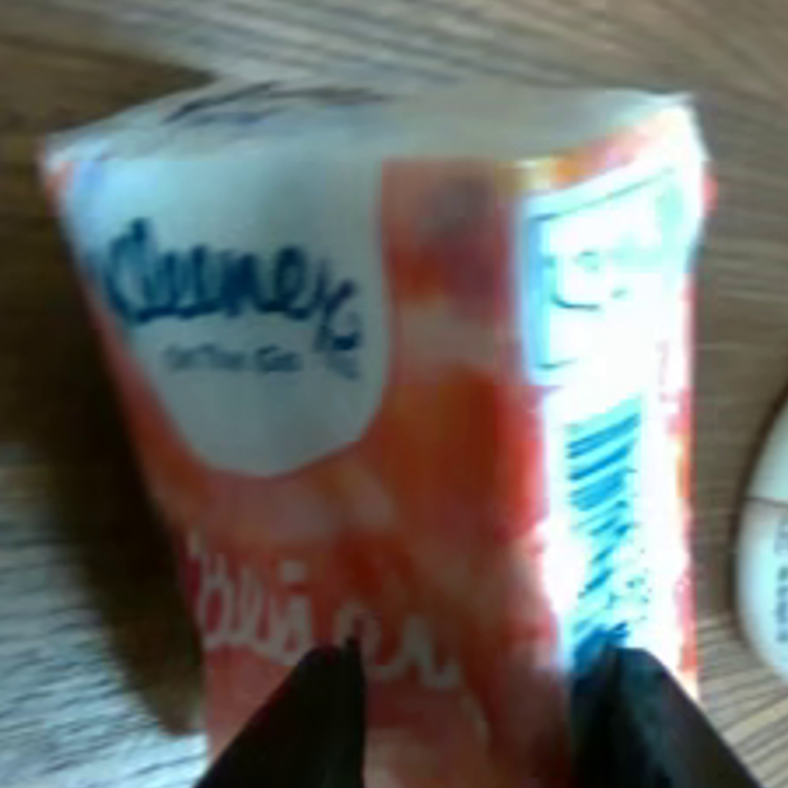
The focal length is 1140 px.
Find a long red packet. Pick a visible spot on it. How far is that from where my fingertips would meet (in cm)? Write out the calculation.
Where the fingertips would meet: at (480, 702), depth ≈ 9.5 cm
Long red packet: at (390, 264), depth ≈ 7.9 cm
Ahead = object depth - fingertip depth = 7.9 - 9.5 = -1.6 cm
Right of the fingertips ≈ -0.6 cm
Down from the fingertips ≈ -3.6 cm
Distance = √(ahead² + right² + down²) = √((-1.6)² + (-0.6)² + (-3.6)²) = 4.0 cm
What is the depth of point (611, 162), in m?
0.08
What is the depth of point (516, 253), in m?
0.07
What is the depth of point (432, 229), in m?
0.08
